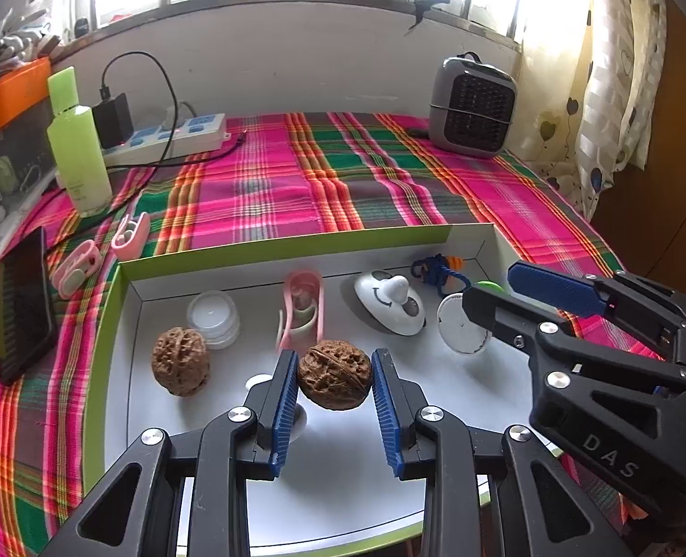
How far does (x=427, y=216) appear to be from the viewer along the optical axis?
24.1 cm

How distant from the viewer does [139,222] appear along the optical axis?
0.18m

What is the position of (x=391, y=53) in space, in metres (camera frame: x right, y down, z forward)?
(0.092, -0.410, 0.418)

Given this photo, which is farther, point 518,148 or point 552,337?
point 518,148

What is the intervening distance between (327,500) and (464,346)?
0.327ft

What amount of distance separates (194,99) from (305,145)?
0.27m

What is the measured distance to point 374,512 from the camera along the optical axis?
9.8cm

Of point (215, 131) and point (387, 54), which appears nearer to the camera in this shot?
point (215, 131)

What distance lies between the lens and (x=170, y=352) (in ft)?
0.36

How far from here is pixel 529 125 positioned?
19.57 inches

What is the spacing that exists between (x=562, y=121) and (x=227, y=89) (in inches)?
27.45

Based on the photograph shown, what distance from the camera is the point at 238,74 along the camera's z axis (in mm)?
387

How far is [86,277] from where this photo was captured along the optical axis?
0.16 m

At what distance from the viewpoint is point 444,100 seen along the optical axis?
0.30 meters

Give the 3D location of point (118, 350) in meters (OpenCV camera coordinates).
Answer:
(-0.115, 0.037, 0.116)

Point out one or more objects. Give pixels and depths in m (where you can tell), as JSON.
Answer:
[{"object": "shallow green-edged box", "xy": [238, 252], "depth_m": 0.150}, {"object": "walnut", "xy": [180, 359], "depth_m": 0.109}, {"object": "white smiley-face gadget", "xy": [388, 302], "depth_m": 0.147}, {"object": "dark phone", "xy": [23, 312]}, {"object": "little clear jar", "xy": [213, 317]}, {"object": "plaid-covered counter", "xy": [381, 173], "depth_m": 0.281}]

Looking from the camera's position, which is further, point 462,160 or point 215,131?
point 462,160

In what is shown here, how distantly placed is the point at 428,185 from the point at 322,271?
0.551 ft
